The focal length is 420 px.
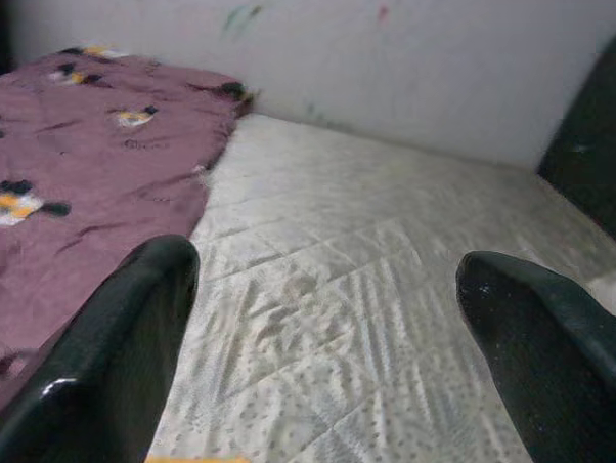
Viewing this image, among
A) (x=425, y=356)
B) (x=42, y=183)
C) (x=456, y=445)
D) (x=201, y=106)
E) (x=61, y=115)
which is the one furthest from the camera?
(x=201, y=106)

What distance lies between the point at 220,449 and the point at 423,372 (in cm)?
28.9

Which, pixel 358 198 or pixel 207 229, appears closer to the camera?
pixel 207 229

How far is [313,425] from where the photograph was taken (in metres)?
0.469

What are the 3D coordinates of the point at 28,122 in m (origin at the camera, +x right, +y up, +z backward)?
(-0.602, 0.235, -0.891)

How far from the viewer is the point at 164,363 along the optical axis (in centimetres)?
8.1

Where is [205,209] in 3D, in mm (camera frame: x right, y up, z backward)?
(-198, 42, -802)

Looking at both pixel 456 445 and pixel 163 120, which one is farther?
pixel 163 120

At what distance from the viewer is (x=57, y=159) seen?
2.629 feet

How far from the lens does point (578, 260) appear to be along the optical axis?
967 mm

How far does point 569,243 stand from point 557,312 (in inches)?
45.08

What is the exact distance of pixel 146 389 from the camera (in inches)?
2.86

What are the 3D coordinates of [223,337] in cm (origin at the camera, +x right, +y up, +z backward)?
(-11.1, -13.9, -54.7)

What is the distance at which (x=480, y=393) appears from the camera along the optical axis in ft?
1.847

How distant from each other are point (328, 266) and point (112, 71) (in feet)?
2.948

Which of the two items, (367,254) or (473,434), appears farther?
(367,254)

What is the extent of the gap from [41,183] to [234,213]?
33.8 cm

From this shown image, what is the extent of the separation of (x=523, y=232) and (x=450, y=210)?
0.184 metres

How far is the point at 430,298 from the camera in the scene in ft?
2.362

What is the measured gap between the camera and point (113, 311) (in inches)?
2.58

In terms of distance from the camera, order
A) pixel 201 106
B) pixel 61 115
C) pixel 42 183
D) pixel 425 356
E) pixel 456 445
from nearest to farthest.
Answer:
pixel 456 445 → pixel 425 356 → pixel 42 183 → pixel 61 115 → pixel 201 106

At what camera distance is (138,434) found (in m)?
0.071

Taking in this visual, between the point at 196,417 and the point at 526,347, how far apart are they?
0.442 metres
